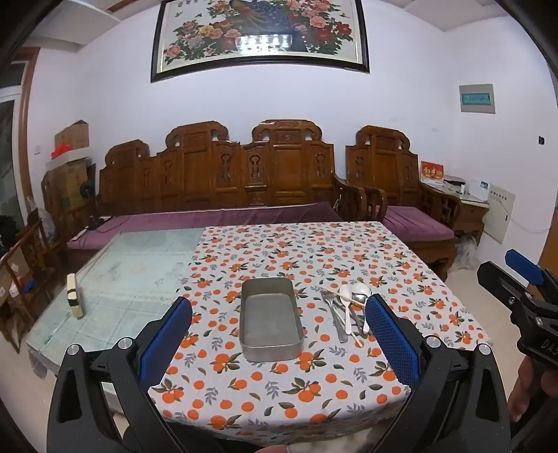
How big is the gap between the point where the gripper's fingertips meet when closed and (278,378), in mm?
300

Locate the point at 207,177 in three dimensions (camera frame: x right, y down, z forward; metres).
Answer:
(-0.537, -0.450, 1.512)

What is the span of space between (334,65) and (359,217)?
4.131 ft

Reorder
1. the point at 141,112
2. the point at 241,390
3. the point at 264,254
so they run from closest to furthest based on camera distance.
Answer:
the point at 241,390
the point at 264,254
the point at 141,112

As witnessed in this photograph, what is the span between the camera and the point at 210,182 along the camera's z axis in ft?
4.986

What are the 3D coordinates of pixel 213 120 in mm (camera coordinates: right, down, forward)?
(-495, -895, 1416)

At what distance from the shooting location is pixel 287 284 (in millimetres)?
525

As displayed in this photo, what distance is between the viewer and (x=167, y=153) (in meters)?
1.453

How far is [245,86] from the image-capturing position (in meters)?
1.318

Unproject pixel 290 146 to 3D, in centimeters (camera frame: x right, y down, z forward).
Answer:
(9.0, -67.2, 148.9)

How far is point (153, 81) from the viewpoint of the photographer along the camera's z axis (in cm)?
119.8

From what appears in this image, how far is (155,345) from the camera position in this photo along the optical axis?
0.069m

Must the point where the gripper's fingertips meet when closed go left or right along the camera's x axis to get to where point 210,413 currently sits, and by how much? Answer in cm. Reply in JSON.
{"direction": "left", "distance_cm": 11.5}

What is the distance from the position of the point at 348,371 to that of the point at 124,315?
56.6 centimetres

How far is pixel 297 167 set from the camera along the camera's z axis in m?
1.523

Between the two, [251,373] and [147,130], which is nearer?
[251,373]

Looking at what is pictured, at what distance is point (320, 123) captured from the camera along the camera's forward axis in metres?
1.459

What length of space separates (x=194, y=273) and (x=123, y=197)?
1.473m

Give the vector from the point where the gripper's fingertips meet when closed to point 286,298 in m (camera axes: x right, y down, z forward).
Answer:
(0.020, 0.122, 0.399)

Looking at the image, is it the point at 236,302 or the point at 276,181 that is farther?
the point at 276,181

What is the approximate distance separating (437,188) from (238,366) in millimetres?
1864

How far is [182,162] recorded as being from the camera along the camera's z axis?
1.479 meters

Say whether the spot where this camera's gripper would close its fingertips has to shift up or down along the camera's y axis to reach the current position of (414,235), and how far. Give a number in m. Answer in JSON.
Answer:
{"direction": "up", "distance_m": 0.047}

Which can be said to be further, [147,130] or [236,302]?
[147,130]

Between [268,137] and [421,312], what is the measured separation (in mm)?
1472

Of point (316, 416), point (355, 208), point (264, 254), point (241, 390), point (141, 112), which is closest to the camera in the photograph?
point (316, 416)

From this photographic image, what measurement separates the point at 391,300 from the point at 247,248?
20.00 inches
